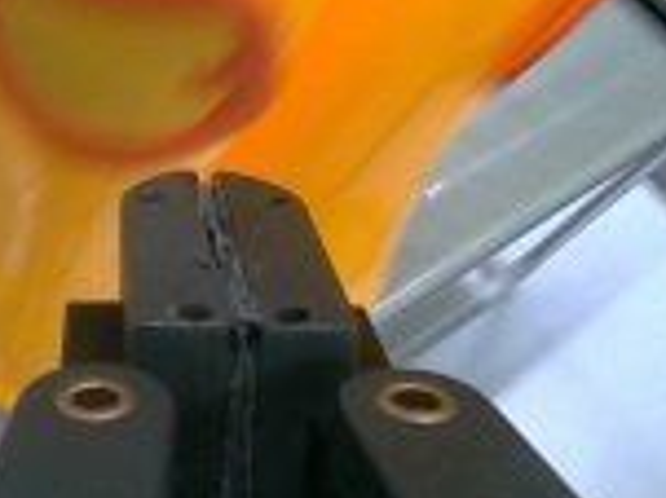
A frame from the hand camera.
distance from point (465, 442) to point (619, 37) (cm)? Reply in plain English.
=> The segment joining point (465, 442) and point (619, 37) has a length of 33.1 cm.
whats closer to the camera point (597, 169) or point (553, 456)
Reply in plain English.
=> Between point (597, 169) and point (553, 456), the one more in the foreground is point (597, 169).
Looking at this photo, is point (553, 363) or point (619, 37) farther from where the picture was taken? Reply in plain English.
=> For point (553, 363) versus point (619, 37), the deeper object is point (553, 363).
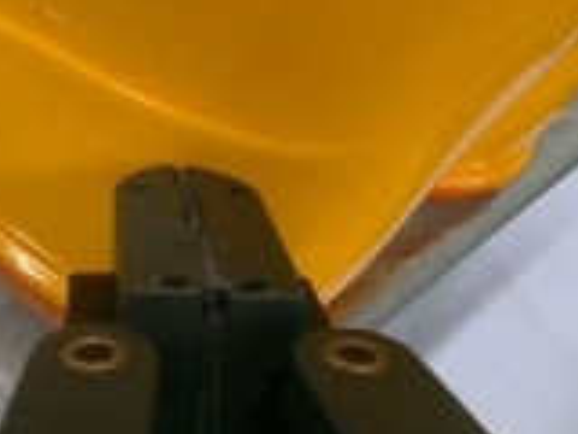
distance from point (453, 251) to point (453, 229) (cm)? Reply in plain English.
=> The segment joining point (453, 251) and point (453, 229) has a length of 0.5 cm.
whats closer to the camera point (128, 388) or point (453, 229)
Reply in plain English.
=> Between point (128, 388) and point (453, 229), the one more in the foreground is point (128, 388).
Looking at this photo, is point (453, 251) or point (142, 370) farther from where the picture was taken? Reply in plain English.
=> For point (453, 251) versus point (142, 370), the deeper object is point (453, 251).
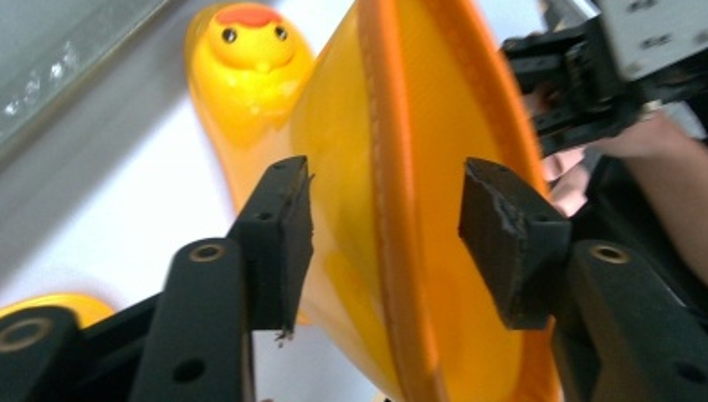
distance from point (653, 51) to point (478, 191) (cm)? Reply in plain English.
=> The segment joining point (653, 51) and point (478, 191) has a length of 17.5 cm.
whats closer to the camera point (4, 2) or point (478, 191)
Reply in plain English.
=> Between point (4, 2) and point (478, 191), the one more in the foreground is point (478, 191).
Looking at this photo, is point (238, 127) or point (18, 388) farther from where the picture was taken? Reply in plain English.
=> For point (238, 127) versus point (18, 388), the deeper object is point (238, 127).
